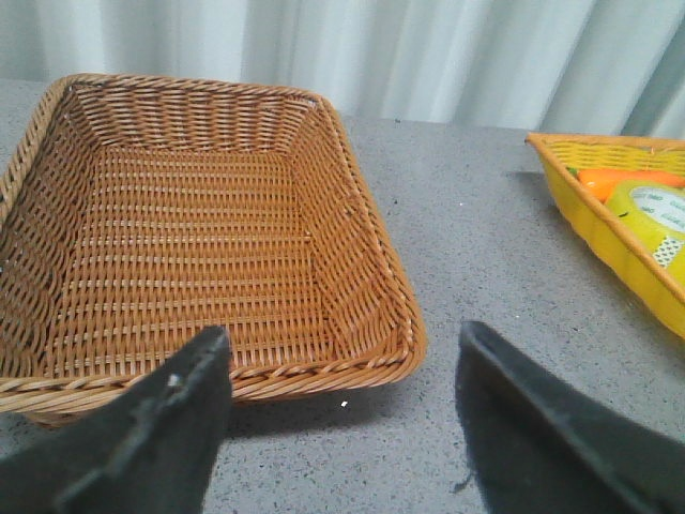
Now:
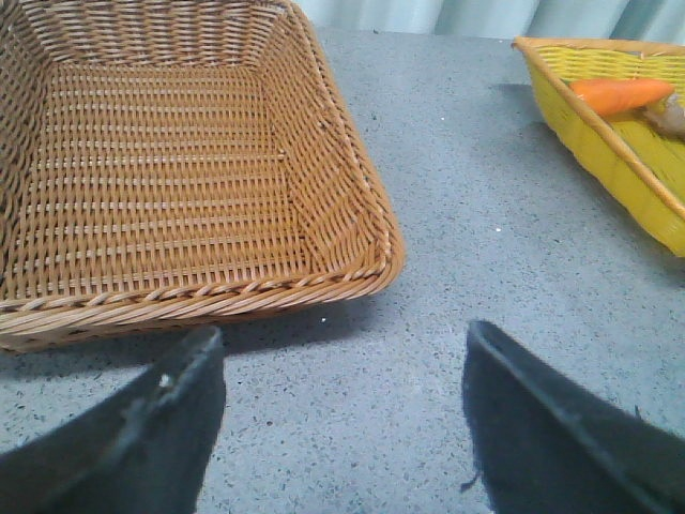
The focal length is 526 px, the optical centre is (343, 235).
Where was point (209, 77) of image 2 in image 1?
[243, 162]
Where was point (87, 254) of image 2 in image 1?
[123, 330]
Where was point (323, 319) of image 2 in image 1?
[344, 403]
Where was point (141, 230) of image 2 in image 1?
[175, 308]
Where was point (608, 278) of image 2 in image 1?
[627, 370]
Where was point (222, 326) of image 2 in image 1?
[246, 406]
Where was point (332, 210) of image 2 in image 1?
[355, 294]
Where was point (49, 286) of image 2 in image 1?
[86, 361]
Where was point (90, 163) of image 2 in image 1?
[130, 241]
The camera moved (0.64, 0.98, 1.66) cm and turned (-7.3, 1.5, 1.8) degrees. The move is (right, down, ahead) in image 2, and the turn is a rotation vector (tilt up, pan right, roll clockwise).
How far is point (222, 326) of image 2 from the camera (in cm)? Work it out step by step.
Match in image 1: (246, 406)
Lens distortion: small
Corrected for the turn = (246, 406) rotated by (7.3, -1.5, -1.8) degrees = (239, 338)
Disparity in x = 239 - 222 = 17 px
Pixels from centre = 239 - 343 = -104 px
Depth = (focal length · move right - pixels from centre · move ahead) / disparity = (526 · 0.64 - (-104) · 1.66) / 17 = (336.64 - (-172.64)) / 17 = 509.28 / 17 = 30.0 cm
